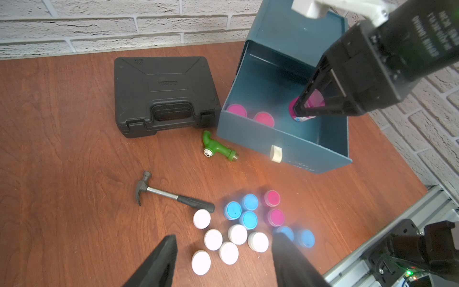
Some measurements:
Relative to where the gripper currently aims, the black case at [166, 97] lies 5.4 in to the left and 0.7 in up.
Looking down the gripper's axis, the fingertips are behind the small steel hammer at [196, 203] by 7.7 in.
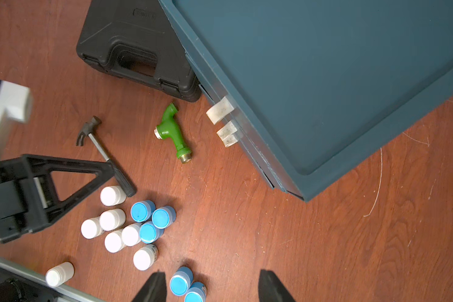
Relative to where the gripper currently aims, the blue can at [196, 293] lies 1.3 in to the left and 9.4 in down.
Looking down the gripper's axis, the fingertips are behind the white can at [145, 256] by 7.6 in.
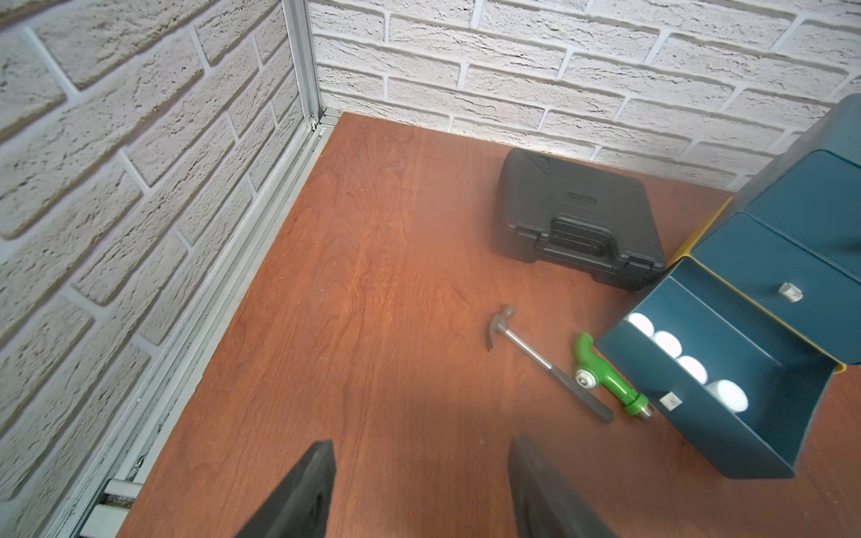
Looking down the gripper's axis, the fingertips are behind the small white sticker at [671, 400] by 7.2 in.
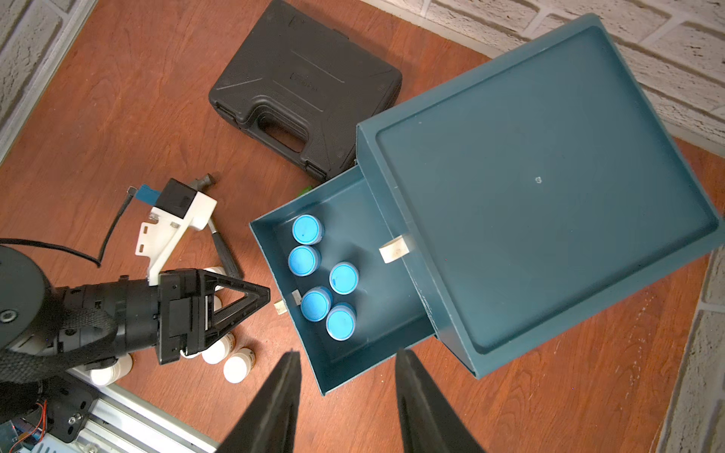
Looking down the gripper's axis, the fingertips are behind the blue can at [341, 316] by 6.0 in.
